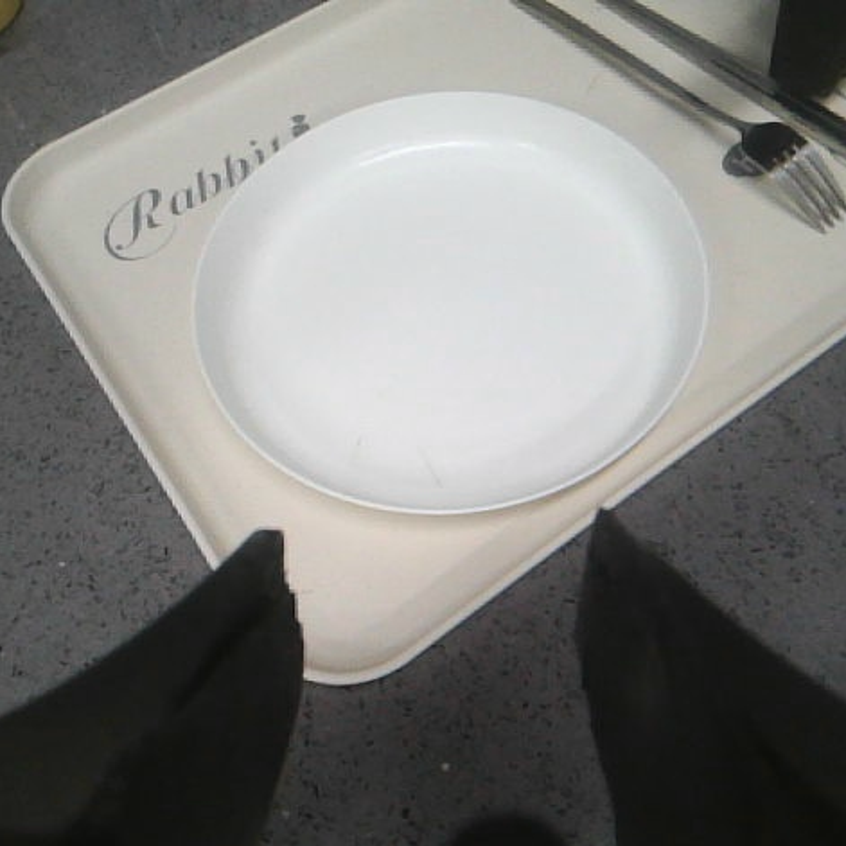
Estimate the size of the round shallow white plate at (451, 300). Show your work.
Real span: about 18.2 cm
Opposite edges: (196, 303), (706, 303)
Span in pixels = 706 - 196 = 510 px
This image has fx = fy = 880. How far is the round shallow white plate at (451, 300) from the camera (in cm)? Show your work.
Distance = focal length * real span / span in pixels = 880 * 18.2 / 510 = 31.4 cm
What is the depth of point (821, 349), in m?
0.307
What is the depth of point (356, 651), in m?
0.270
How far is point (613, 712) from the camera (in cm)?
10.4
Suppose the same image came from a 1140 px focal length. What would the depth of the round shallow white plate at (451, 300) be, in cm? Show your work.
Distance = focal length * real span / span in pixels = 1140 * 18.2 / 510 = 40.7 cm
